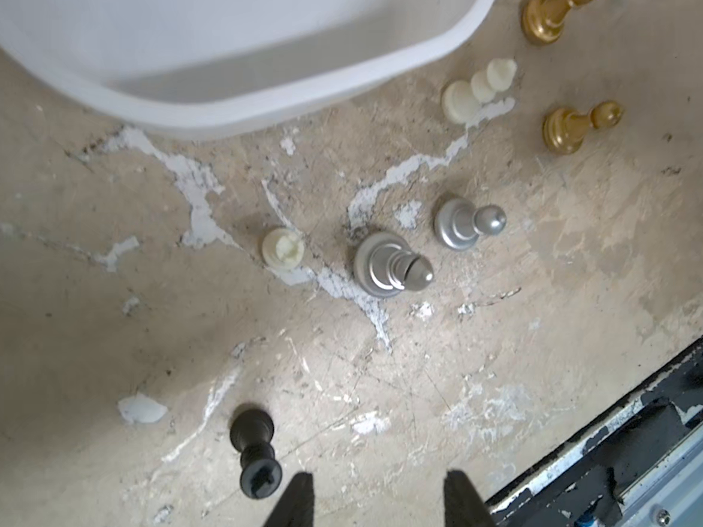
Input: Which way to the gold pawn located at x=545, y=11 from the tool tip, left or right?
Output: The answer is right.
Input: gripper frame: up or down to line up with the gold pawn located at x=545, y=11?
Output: The gripper should go up.
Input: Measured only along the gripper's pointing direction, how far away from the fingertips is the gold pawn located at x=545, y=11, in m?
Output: Still 0.190 metres.
